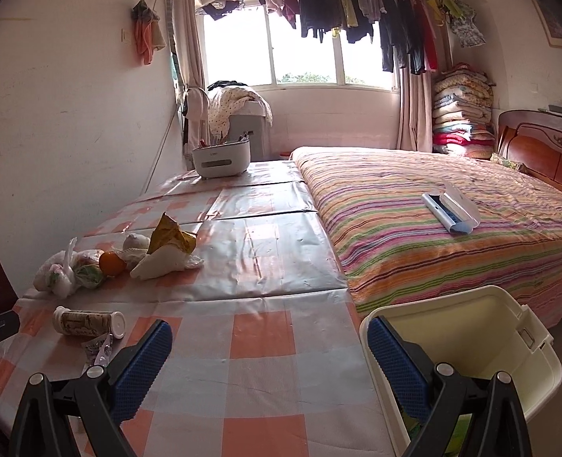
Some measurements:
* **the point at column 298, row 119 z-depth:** 2579 millimeters.
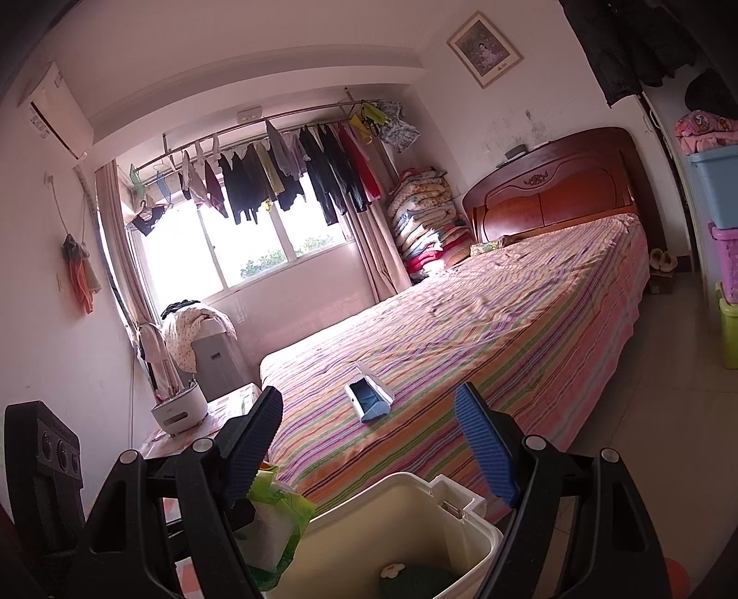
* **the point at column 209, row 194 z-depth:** 2038 millimeters.
